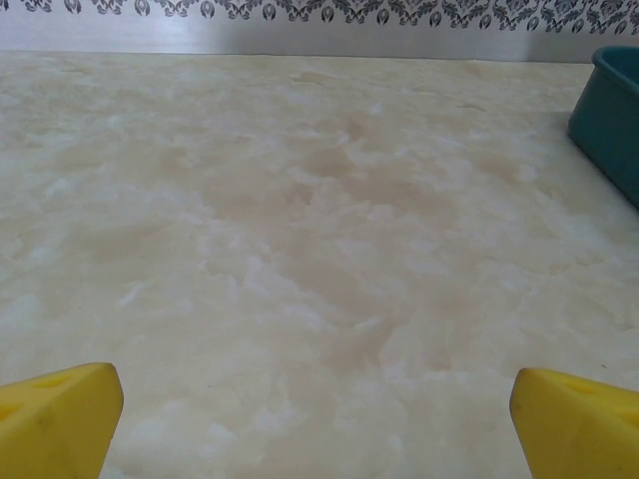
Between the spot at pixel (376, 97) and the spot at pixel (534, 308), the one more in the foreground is the spot at pixel (534, 308).
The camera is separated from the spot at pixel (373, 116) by 34.1 cm.
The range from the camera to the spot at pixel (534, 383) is 8.6 cm.
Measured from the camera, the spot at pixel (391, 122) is 33.7 cm away.
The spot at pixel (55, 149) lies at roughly 27.1 cm from the camera.
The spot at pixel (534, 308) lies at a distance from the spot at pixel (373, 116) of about 20.7 cm.
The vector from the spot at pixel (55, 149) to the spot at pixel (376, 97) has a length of 26.9 cm.
